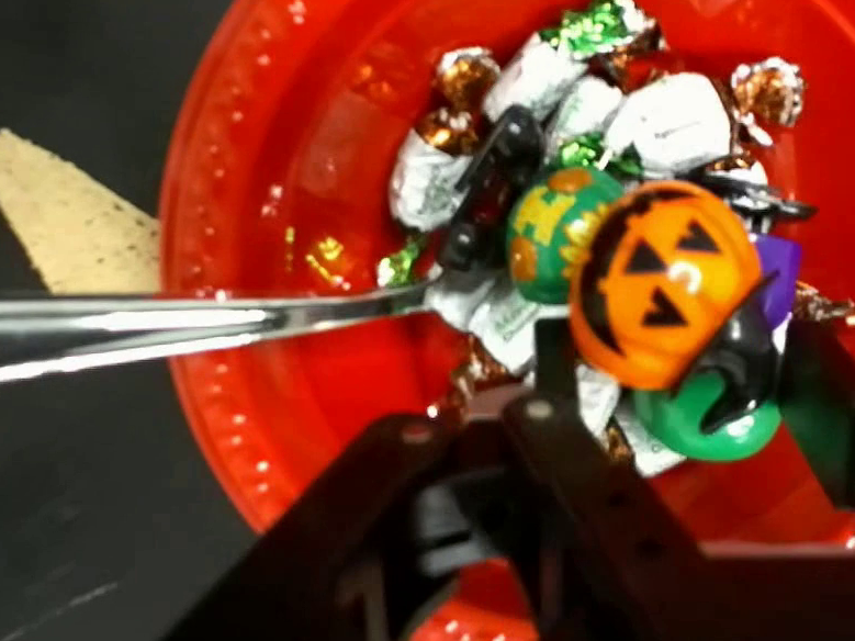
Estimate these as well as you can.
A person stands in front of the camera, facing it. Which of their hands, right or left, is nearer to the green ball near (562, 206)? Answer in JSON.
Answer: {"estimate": "left"}
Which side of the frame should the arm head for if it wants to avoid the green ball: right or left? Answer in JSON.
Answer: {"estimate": "left"}
